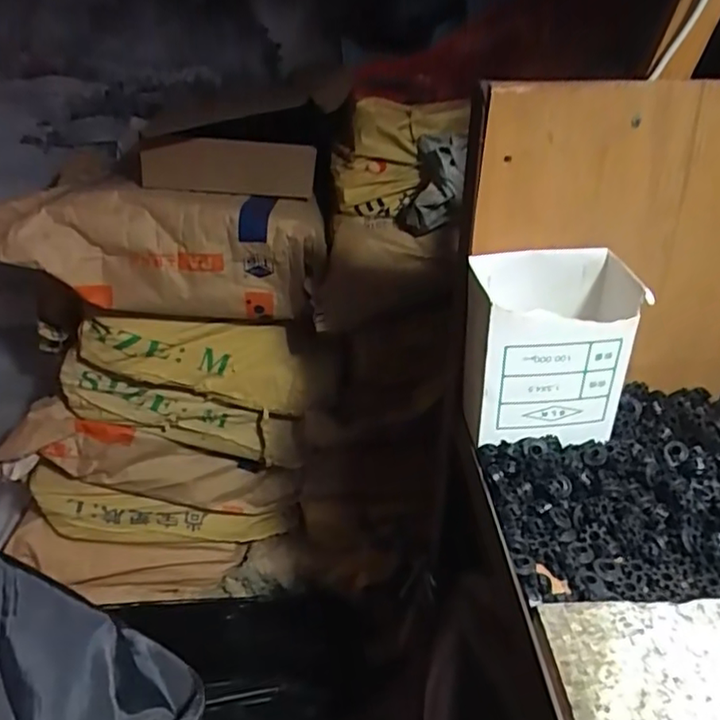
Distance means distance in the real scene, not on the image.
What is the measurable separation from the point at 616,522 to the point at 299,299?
62.1 centimetres

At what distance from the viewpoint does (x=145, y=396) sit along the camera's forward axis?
42.49 inches

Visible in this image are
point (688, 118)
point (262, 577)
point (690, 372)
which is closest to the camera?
point (688, 118)

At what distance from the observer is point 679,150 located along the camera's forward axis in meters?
0.47

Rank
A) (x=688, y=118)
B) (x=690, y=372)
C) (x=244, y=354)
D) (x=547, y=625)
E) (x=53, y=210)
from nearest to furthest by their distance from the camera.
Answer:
(x=547, y=625), (x=688, y=118), (x=690, y=372), (x=53, y=210), (x=244, y=354)

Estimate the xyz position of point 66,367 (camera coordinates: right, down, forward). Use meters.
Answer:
(-0.524, 0.013, 1.087)

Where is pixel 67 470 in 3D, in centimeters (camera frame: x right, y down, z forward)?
(-55.6, 21.1, 116.0)

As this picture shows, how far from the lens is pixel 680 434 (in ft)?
1.74

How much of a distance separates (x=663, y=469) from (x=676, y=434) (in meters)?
0.08

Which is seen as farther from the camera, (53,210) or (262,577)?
(262,577)

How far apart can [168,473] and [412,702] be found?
1.959 ft

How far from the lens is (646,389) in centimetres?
58.0

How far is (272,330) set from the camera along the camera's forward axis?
1.04 m

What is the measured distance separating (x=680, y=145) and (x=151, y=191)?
2.331 ft

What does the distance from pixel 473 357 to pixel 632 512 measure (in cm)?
18.1

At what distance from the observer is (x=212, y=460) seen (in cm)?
118.6

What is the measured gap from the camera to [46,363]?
155.2cm

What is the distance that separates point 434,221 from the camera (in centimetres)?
91.3

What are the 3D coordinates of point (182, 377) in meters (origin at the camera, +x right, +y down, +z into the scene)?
(-0.300, 0.030, 1.030)

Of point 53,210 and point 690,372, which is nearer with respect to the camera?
point 690,372

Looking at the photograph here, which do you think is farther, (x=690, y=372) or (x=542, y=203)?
(x=690, y=372)

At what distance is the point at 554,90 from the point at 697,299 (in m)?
0.24

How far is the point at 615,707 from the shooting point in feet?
1.05
